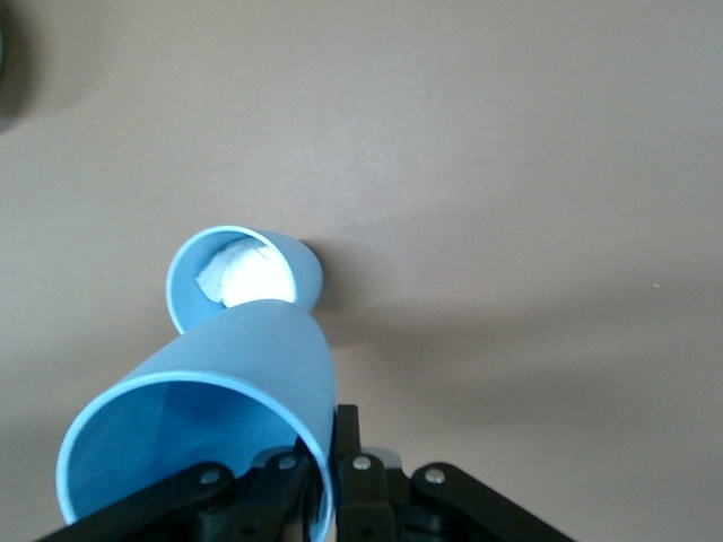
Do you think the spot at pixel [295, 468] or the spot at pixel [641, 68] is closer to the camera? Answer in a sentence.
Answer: That's the spot at pixel [295, 468].
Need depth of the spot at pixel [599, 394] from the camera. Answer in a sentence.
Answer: I'd estimate 12.4 in.
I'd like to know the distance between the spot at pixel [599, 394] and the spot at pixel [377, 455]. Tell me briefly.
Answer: Roughly 9.8 in.
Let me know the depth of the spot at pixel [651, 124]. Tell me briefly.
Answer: 11.4 in from the camera.
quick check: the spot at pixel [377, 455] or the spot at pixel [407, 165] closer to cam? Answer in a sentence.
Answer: That would be the spot at pixel [377, 455].
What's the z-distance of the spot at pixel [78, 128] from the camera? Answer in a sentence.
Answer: It's about 14.1 in away.
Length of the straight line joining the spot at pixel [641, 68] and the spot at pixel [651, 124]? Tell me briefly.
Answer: ~1.5 in
